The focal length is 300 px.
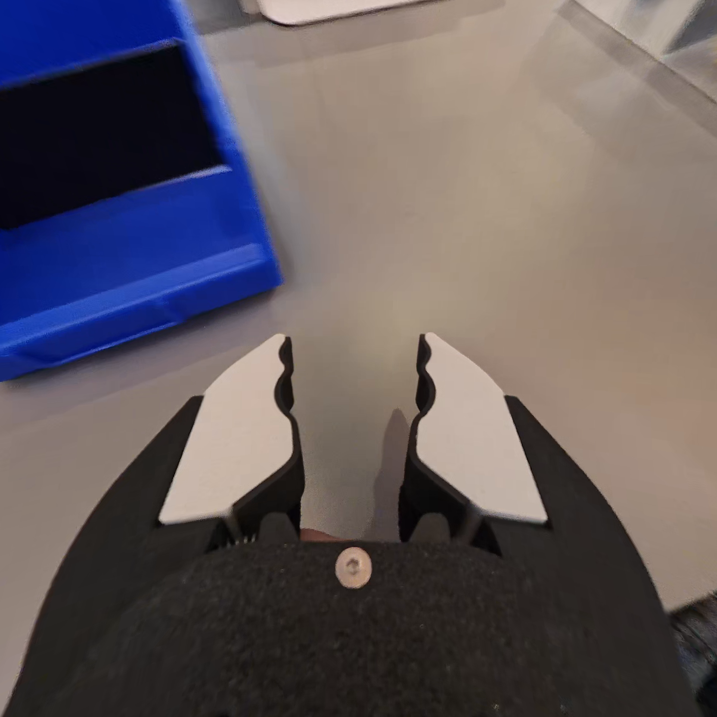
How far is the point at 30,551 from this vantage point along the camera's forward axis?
16.3cm

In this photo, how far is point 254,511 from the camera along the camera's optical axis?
6.4 cm

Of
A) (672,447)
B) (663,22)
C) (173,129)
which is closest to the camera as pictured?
(672,447)

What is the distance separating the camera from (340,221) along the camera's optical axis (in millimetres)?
235

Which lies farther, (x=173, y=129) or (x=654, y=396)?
(x=173, y=129)

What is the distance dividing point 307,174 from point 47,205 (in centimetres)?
19.9

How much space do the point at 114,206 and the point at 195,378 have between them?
0.554 feet

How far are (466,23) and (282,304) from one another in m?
0.38

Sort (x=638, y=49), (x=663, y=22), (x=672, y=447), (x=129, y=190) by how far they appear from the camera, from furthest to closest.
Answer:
(x=638, y=49) → (x=663, y=22) → (x=129, y=190) → (x=672, y=447)

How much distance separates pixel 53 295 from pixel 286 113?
24.6cm

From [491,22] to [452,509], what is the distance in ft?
1.59

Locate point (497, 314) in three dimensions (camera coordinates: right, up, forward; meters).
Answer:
(0.095, 0.030, 0.206)

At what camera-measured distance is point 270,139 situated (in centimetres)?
26.8

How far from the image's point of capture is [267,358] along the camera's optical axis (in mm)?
108

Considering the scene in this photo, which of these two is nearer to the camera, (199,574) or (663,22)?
(199,574)

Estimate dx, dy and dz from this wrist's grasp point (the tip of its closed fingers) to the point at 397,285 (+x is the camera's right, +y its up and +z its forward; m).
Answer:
(0.029, 0.042, 0.072)

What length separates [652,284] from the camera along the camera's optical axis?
211 mm

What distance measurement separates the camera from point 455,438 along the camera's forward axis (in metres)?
0.08

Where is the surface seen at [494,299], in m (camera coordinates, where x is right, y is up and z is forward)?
(0.095, 0.041, 0.210)

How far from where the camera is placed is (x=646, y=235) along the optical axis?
225mm

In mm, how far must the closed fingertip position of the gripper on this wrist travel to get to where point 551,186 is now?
228

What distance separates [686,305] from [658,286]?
21 mm

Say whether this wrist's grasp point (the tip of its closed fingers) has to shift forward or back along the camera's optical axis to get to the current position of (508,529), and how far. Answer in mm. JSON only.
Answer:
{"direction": "back", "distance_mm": 85}

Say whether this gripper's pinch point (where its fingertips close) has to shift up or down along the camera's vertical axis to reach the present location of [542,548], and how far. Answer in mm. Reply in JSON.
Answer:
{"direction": "down", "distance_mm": 45}

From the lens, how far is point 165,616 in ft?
0.14

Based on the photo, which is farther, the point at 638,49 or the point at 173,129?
the point at 638,49

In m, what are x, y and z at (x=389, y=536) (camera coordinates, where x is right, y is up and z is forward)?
(0.017, -0.096, 0.162)
